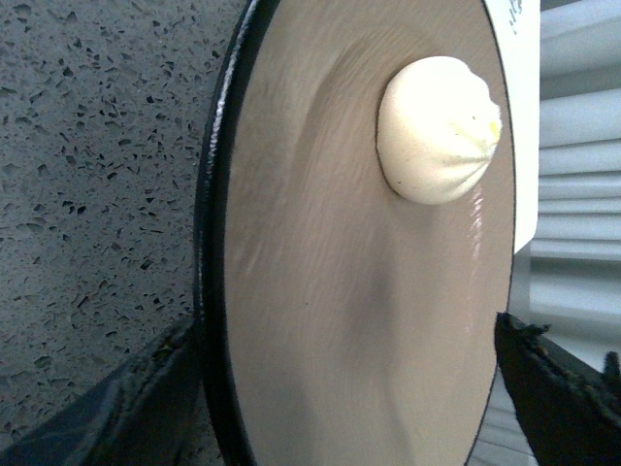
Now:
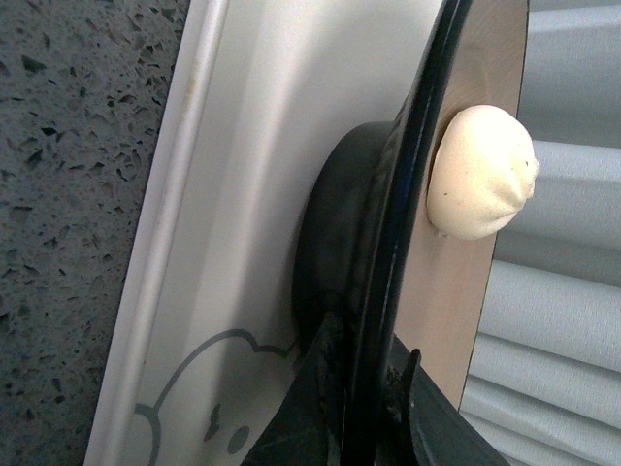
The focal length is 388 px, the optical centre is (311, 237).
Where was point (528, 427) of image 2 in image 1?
out of view
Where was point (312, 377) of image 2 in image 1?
on the gripper
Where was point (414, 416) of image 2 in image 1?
on the gripper
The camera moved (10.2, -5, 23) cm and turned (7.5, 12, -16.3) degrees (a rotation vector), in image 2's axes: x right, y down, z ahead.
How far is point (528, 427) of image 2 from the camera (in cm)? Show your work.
In image 1: out of view, so can't triangulate
Depth ~ 29.5 cm
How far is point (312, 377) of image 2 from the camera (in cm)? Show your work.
In image 1: it moves with the camera, so can't triangulate
Depth ~ 7.3 cm
